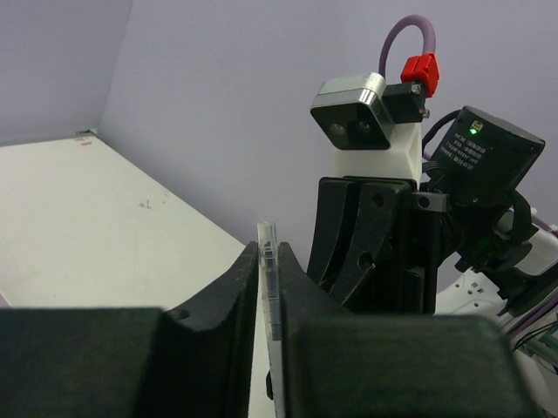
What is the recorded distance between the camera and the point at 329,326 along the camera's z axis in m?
0.036

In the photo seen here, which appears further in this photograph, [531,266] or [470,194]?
[531,266]

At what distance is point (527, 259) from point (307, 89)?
18.76 inches

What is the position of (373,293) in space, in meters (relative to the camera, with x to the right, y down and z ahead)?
(0.053, 0.049, 0.201)

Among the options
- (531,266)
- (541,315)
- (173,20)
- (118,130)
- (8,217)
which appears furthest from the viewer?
(118,130)

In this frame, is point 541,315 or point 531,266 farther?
point 541,315

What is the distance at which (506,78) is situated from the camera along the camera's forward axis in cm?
56.6

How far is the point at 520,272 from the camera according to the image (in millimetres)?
451

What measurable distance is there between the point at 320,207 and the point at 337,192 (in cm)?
1.5

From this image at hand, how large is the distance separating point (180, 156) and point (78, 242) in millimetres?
339

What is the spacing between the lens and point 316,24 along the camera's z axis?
63.9 centimetres

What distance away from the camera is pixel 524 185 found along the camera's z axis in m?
0.602

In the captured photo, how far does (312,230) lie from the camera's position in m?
0.764

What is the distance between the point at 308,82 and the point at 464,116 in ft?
1.605

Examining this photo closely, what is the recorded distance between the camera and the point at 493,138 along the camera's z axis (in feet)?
0.710

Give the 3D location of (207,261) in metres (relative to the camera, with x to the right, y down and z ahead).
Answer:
(-0.151, 0.099, 0.669)

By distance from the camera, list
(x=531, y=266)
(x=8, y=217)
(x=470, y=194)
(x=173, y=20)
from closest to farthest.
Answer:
(x=470, y=194) < (x=531, y=266) < (x=8, y=217) < (x=173, y=20)

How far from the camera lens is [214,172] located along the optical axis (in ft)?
2.636

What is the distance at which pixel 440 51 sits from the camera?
586 mm

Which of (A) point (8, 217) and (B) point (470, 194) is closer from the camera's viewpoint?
(B) point (470, 194)

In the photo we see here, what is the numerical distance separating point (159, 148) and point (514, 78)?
750 mm

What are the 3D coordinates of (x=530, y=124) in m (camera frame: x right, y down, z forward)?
(0.420, -0.148, 0.574)

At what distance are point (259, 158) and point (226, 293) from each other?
0.683m
